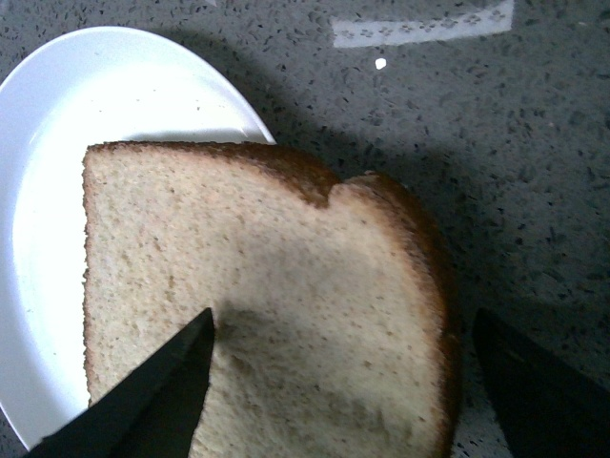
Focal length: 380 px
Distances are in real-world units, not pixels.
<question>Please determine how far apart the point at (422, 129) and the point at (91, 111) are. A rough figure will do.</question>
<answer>13 centimeters</answer>
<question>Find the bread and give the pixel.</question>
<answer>(287, 287)</answer>
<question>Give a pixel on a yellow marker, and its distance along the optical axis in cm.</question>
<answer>yellow marker not visible</answer>
